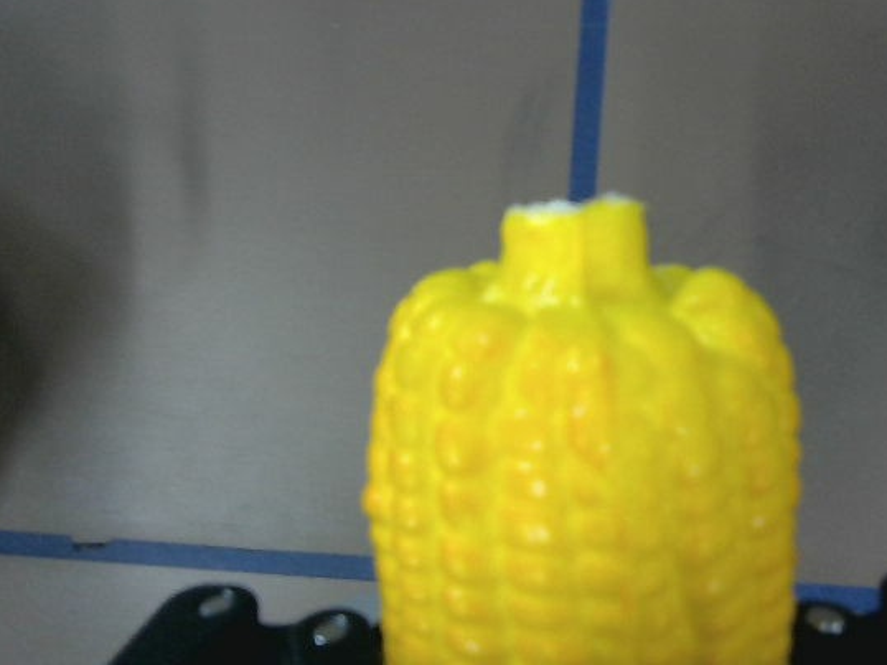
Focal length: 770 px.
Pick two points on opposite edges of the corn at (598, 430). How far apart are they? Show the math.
True size ≈ 5.8 cm
Edges: (371, 430), (797, 430)
Apparent size = 797 - 371 = 426 px
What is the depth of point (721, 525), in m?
0.096
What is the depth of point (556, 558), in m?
0.092
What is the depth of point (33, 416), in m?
0.290
